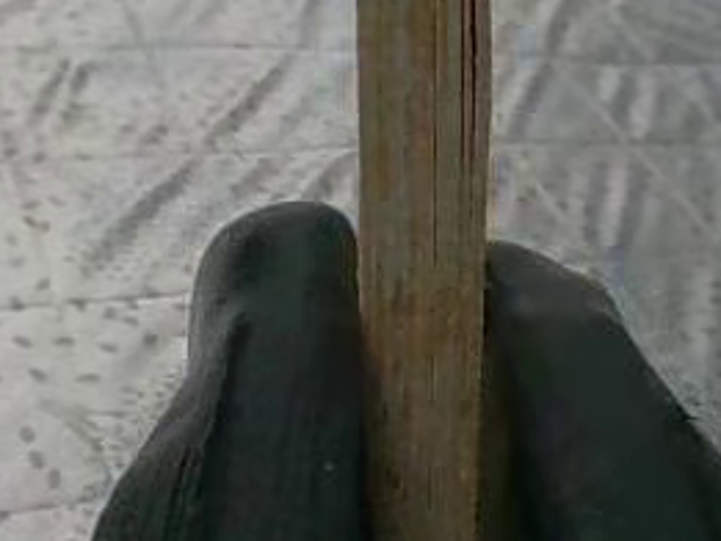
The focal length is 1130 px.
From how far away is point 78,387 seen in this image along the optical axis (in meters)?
0.466

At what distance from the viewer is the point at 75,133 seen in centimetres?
58.1

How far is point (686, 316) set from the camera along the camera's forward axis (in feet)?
2.021

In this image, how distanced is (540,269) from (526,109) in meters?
0.652

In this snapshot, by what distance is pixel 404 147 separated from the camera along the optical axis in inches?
2.96

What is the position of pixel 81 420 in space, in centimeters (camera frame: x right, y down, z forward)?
(-11.3, 6.1, 45.5)

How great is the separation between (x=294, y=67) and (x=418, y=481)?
624 mm

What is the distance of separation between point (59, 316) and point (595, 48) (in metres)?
0.473

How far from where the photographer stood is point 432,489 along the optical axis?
0.074 metres

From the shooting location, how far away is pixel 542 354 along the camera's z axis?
73 mm

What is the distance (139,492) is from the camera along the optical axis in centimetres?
6.8

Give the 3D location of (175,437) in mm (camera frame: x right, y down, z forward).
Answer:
(-11, 10, 70)

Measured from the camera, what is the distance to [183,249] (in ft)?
1.776

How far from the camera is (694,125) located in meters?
0.768

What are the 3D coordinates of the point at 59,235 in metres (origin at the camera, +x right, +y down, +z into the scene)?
(-0.142, -0.016, 0.525)
